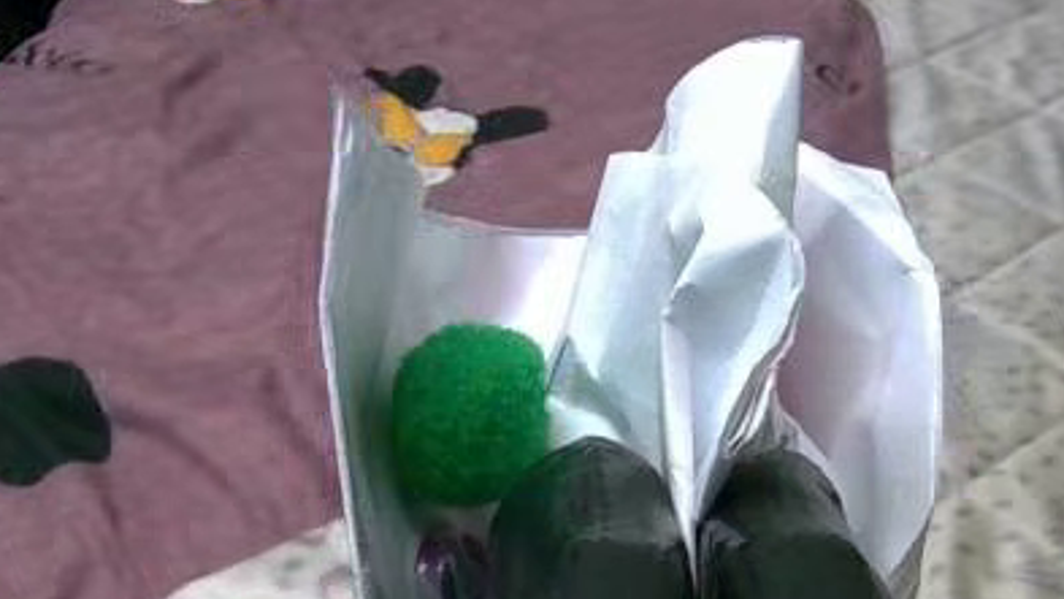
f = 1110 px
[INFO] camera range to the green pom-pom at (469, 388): 4.0 inches
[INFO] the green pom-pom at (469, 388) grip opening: 0.6 inches
